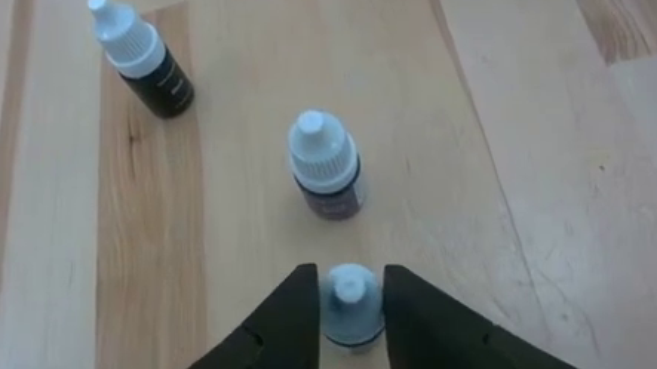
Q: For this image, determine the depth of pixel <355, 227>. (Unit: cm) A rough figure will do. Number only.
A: 15
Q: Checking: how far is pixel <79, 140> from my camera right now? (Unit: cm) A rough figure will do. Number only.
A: 18
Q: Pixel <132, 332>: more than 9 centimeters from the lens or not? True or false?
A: true
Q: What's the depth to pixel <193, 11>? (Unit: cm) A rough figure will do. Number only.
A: 20
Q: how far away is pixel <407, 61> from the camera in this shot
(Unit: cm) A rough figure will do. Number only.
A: 17
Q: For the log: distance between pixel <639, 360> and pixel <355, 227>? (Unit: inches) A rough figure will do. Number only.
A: 3
